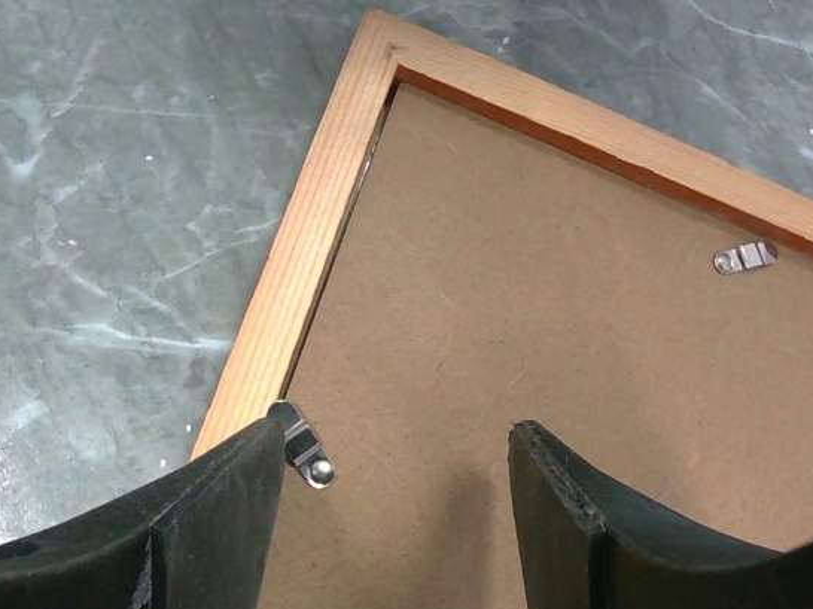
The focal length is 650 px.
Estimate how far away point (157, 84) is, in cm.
18.1
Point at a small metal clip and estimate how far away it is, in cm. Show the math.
Position in the image: (305, 454)
Opposite edges: (278, 401), (323, 487)
Span in pixels = √((323 − 278)² + (487 − 401)²) = 97 px
Real span ≈ 2.4 cm
Depth = focal length × real span / span in pixels = 650 × 2.4 / 97 = 16.1 cm
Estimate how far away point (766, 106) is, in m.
0.232
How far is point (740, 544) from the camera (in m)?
0.077
